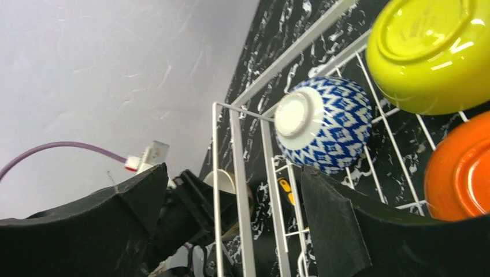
Fingertips to the dish rack seen at column 349, row 54, what's the distance? -> 215 millimeters
tcp to the yellow-green bowl seen at column 427, row 51 along the approach axis, how far -> 72 millimeters
Please find the distance between the orange bowl seen at column 456, row 184 and the gripper's fingertips. -> 129 millimeters
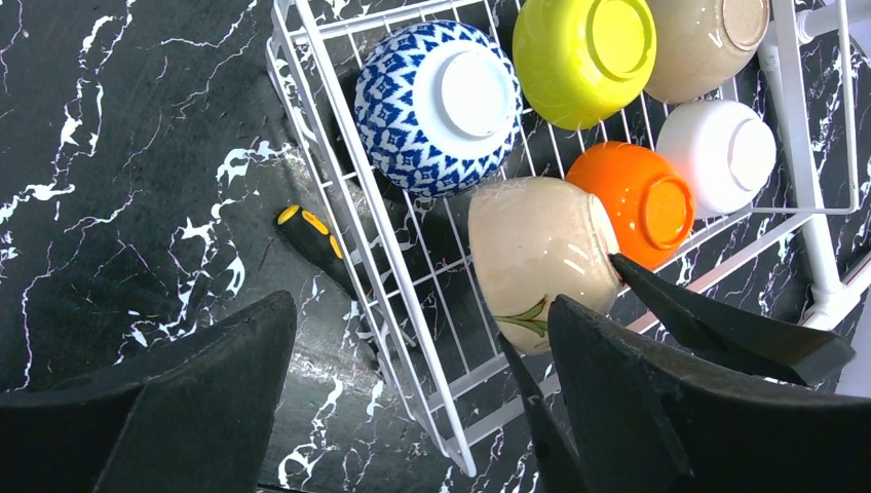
Fingertips to the white bowl seen at column 715, row 143, what's the distance? -> 337 millimeters
tcp to the yellow-green bowl seen at column 584, row 40 along the approach axis, how far -> 213 millimeters
Please find the distance between the beige bowl seen at column 542, row 238 and the gripper's fingertips. -> 120 millimeters
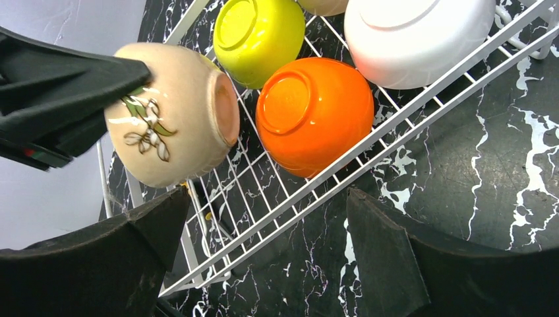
Fingertips to the dish rack seen at column 214, row 208, what's the distance? -> 285 millimeters
tcp to the beige bowl seen at column 173, row 122 along the approach axis, how far -> 59 millimeters
Please find the distance between the yellow-green bowl seen at column 259, row 32 and the gripper's fingertips. -> 199 millimeters
